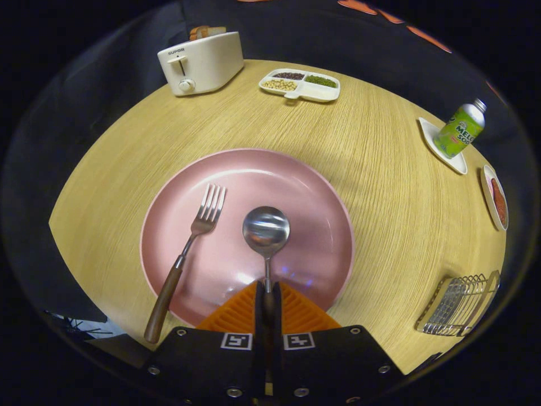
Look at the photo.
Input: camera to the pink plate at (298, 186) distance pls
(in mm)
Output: 202
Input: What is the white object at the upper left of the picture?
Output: It is a toaster.
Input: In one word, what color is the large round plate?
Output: Pink
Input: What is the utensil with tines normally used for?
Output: Picking up food
